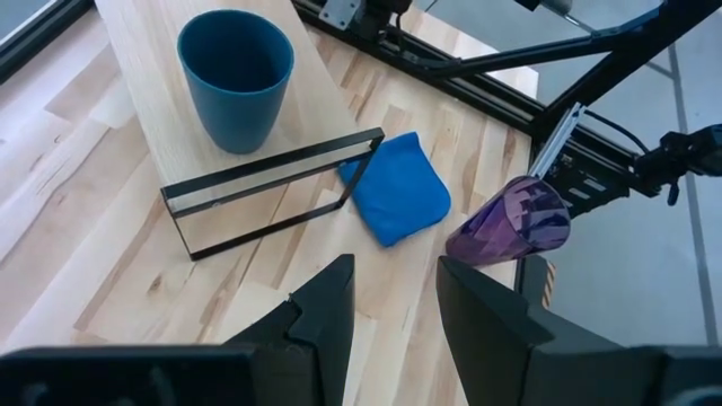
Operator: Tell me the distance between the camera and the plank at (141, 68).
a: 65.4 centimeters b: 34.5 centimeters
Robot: b
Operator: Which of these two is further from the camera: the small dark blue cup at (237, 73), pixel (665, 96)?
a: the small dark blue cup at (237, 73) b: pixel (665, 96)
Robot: b
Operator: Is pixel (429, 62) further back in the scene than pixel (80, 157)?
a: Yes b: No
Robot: a
